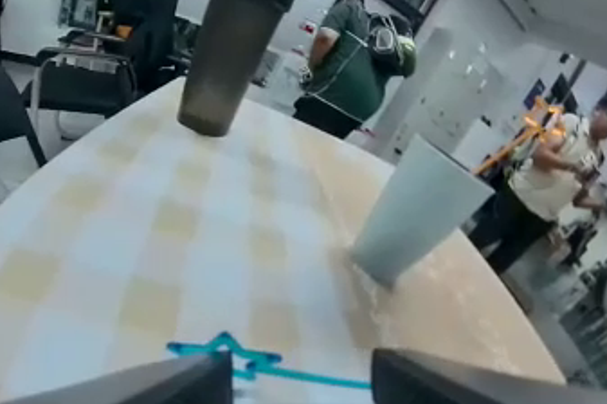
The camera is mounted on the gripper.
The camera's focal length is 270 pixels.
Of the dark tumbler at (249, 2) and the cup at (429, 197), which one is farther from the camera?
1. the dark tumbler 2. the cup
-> 1
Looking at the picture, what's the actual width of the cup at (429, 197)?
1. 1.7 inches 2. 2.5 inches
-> 2
